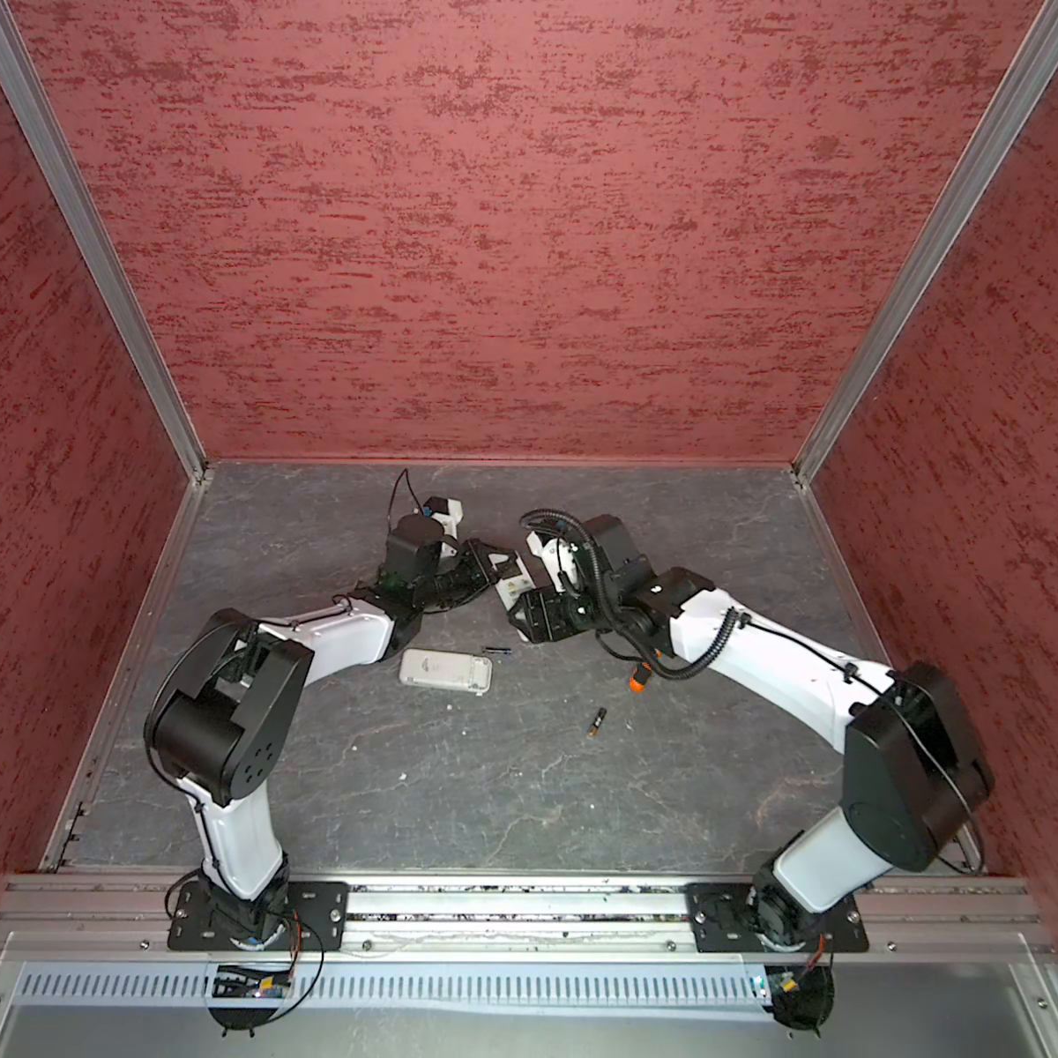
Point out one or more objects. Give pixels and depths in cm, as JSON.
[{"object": "aluminium front rail frame", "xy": [22, 917], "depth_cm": 77.2}]
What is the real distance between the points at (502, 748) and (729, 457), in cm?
76.3
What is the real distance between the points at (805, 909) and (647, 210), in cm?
86.4
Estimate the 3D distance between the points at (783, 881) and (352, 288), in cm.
94.3
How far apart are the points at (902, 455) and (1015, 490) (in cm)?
22.3
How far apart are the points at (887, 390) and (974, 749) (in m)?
0.76
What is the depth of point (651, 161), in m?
0.84
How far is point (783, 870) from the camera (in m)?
0.64
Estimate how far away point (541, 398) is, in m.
1.15
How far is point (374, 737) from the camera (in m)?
0.89
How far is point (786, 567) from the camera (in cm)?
109.3
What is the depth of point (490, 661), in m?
0.96
